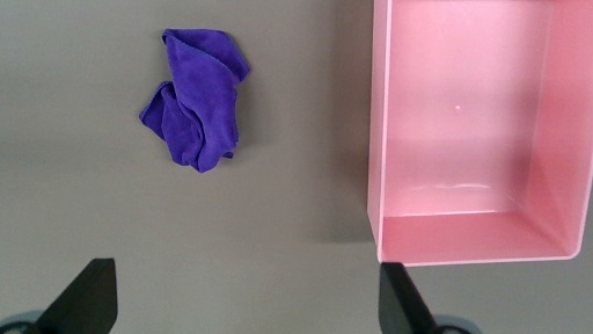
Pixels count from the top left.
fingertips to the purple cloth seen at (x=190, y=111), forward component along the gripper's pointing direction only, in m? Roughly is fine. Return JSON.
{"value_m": 0.35}
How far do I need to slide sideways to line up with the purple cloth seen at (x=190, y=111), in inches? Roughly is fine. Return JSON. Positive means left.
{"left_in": 4}
